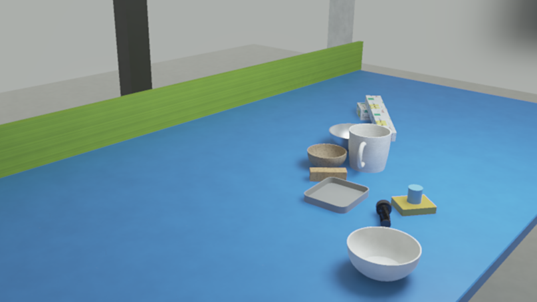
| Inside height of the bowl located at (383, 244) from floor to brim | 4.5 centimetres |
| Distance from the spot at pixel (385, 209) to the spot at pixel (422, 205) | 9.0 centimetres |
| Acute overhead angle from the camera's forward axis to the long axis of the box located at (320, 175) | 90 deg |
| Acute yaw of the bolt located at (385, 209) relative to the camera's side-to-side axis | 82 deg |
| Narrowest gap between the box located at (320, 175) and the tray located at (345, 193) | 0.7 centimetres |
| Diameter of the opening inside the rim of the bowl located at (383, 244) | 11.5 centimetres |
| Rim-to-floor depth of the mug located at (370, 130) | 8.7 centimetres |
